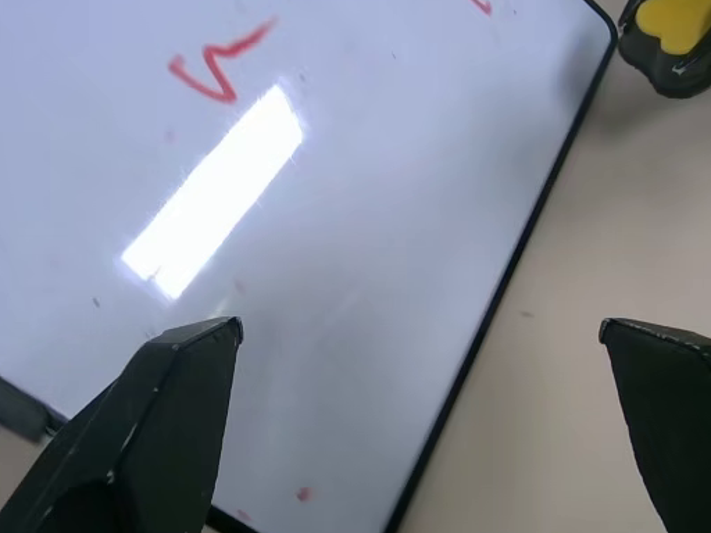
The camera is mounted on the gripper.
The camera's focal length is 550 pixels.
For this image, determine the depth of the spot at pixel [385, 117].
About 197 millimeters
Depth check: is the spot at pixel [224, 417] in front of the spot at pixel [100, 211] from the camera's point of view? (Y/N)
Y
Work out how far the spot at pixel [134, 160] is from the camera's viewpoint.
About 156 millimeters
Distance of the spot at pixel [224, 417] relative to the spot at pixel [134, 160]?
About 92 millimeters
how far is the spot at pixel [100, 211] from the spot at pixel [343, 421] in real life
About 88 millimeters
